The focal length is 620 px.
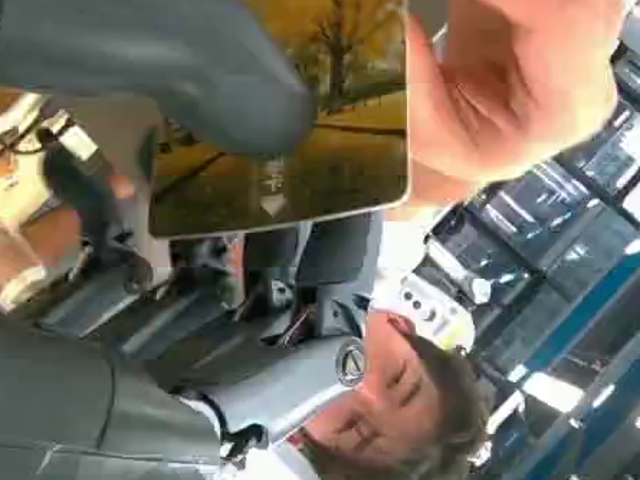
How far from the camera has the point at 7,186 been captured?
602mm

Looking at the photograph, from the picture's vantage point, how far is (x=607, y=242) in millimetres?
5430

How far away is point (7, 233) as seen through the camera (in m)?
0.570

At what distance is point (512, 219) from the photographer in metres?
5.525

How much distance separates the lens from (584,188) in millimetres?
5403

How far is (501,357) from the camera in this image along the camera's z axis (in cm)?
559.3

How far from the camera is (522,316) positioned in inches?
219.53

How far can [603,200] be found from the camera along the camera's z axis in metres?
5.410

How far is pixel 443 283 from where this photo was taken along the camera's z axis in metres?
2.216
